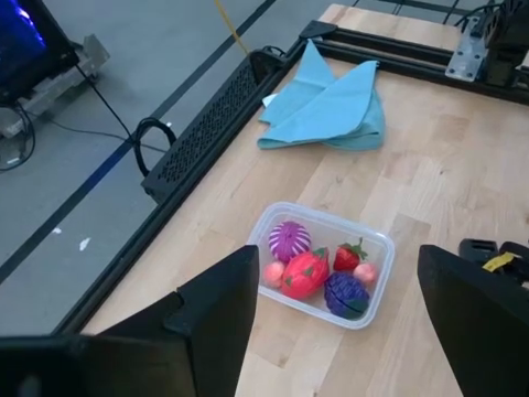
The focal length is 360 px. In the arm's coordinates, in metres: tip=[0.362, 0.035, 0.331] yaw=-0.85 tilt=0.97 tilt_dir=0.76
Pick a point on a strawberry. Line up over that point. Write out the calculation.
Strawberry: pixel (348, 254)
Where the gripper would land: below the image
Gap right in the image ≈ 0.020 m
Gap up in the image ≈ 0.159 m
Image right, in the arm's axes = (cos(yaw), sin(yaw)) = (cos(-0.85), sin(-0.85)) = (0.660, -0.751)
Image up, in the arm's axes = (-sin(yaw), cos(yaw)) = (0.751, 0.660)
Move = gap right * image right + gap up * image up = 0.020 * (0.660, -0.751) + 0.159 * (0.751, 0.660) = (0.133, 0.090) m
New position = tip + move = (0.362, 0.035) + (0.133, 0.090) = (0.495, 0.125) m
Length of the move = sqrt(0.133^2 + 0.090^2) = 0.161 m
Lined up before moving (within 0.02 m)? 0.161 >= 0.02, so no
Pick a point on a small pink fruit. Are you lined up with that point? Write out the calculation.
Small pink fruit: pixel (273, 270)
Where the gripper would land: below the image
Gap right in the image ≈ -0.074 m
Gap up in the image ≈ 0.141 m
Image right, in the arm's axes = (cos(yaw), sin(yaw)) = (cos(-0.85), sin(-0.85)) = (0.660, -0.751)
Image up, in the arm's axes = (-sin(yaw), cos(yaw)) = (0.751, 0.660)
Move = gap right * image right + gap up * image up = -0.074 * (0.660, -0.751) + 0.141 * (0.751, 0.660) = (0.057, 0.149) m
New position = tip + move = (0.362, 0.035) + (0.057, 0.149) = (0.419, 0.184) m
Length of the move = sqrt(0.057^2 + 0.149^2) = 0.160 m
Lined up (within 0.02 m)? 0.160 >= 0.02, so no
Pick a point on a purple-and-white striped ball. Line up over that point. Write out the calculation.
Purple-and-white striped ball: pixel (290, 238)
Where the gripper would land: below the image
Gap right in the image ≈ -0.053 m
Gap up in the image ≈ 0.176 m
Image right, in the arm's axes = (cos(yaw), sin(yaw)) = (cos(-0.85), sin(-0.85)) = (0.660, -0.751)
Image up, in the arm's axes = (-sin(yaw), cos(yaw)) = (0.751, 0.660)
Move = gap right * image right + gap up * image up = -0.053 * (0.660, -0.751) + 0.176 * (0.751, 0.660) = (0.097, 0.156) m
New position = tip + move = (0.362, 0.035) + (0.097, 0.156) = (0.459, 0.191) m
Length of the move = sqrt(0.097^2 + 0.156^2) = 0.184 m
Lined up before moving (within 0.02 m)? 0.184 >= 0.02, so no
